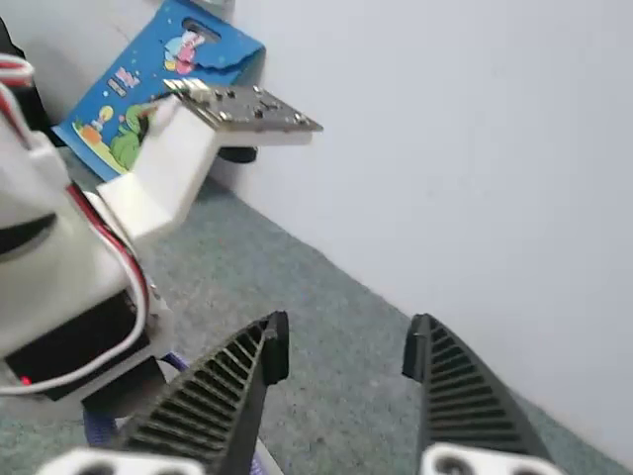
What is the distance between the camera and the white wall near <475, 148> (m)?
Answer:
0.460 metres.
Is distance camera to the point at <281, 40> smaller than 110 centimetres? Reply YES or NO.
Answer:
YES.
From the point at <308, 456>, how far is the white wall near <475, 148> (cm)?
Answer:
33.1 centimetres.
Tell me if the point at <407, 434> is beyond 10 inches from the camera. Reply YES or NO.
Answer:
YES.
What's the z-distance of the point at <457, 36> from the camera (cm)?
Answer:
44.2 centimetres.
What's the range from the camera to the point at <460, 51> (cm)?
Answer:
44.4 centimetres.
